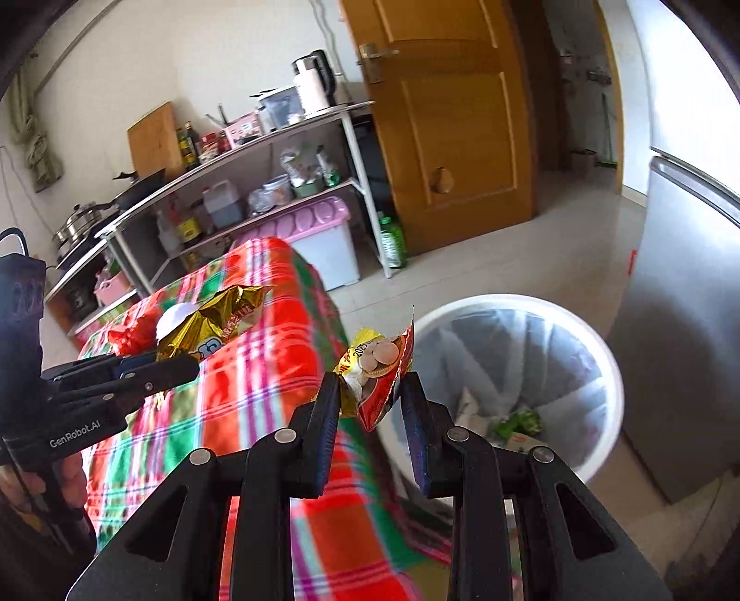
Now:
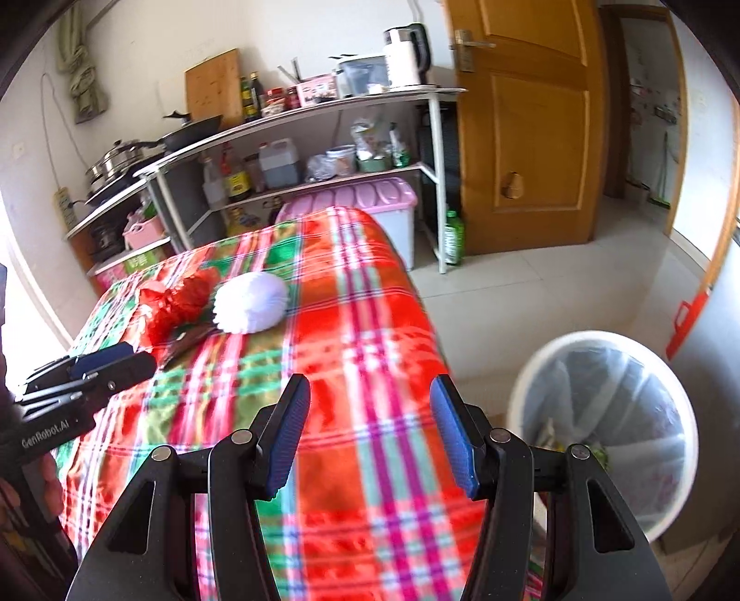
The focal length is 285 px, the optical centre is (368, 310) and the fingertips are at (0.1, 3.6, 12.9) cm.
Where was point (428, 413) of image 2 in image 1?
[286, 381]
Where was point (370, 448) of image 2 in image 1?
[246, 411]
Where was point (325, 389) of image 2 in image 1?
[224, 377]
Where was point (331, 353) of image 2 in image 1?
[230, 352]
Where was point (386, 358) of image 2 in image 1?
[264, 348]
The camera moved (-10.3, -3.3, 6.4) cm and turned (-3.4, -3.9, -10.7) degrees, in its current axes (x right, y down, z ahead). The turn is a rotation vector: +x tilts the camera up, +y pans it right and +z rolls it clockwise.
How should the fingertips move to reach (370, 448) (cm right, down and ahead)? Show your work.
In image 1: (246, 411)
Lens distortion: too large to triangulate
Depth ~ 16.5 cm
Right of the camera ~ 0.1 cm
Down from the camera ~ 8.7 cm
From the fingertips = (right, down, depth) - fingertips = (0.1, 8.7, 16.5) - (0.1, 3.6, 12.9) = (0.0, 5.1, 3.6) cm
Between the fingers? no
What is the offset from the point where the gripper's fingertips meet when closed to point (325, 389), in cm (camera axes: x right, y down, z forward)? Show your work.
In image 1: (224, 377)
Lens distortion: too large to triangulate
Depth ~ 20.3 cm
Right of the camera ~ -3.2 cm
Down from the camera ~ 5.9 cm
From the fingertips = (right, down, depth) - fingertips = (-3.2, 5.9, 20.3) - (0.1, 3.6, 12.9) = (-3.3, 2.3, 7.4) cm
Between the fingers? no
